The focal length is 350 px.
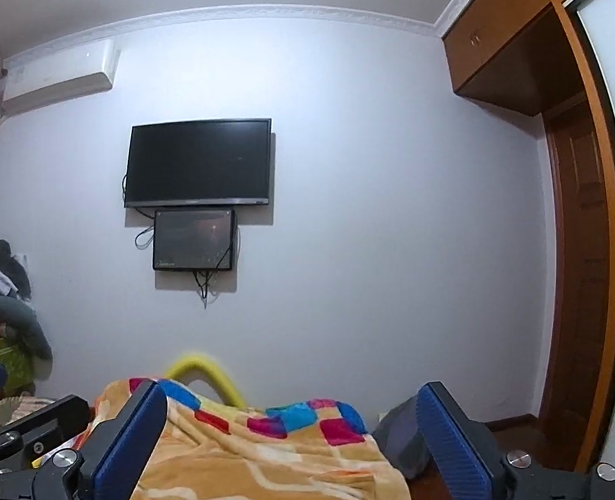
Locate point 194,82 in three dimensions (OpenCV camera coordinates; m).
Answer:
(-0.599, -0.939, 1.684)

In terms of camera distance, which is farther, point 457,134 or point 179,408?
point 457,134

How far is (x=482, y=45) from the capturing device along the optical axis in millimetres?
1423

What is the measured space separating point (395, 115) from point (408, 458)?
1.728 metres

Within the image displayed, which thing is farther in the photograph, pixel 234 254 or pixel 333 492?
pixel 234 254

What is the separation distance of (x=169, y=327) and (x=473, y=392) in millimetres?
1719

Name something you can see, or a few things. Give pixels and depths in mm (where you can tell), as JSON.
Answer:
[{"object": "colourful checked blanket", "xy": [243, 458]}, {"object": "grey bag", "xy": [404, 429], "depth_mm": 1417}]

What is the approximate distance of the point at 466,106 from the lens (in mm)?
1833

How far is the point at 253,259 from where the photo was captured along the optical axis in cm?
165.6

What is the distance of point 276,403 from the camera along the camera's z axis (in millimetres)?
1621

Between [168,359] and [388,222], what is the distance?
51.50 inches

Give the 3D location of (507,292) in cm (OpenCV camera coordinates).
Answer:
(117.0, 21.4, 178.7)

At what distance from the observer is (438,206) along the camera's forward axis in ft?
5.792

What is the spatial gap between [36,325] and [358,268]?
68.71 inches

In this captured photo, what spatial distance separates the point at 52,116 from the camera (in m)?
1.594

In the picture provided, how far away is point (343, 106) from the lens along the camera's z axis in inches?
68.80

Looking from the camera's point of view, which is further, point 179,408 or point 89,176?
point 89,176

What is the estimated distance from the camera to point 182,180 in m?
1.573
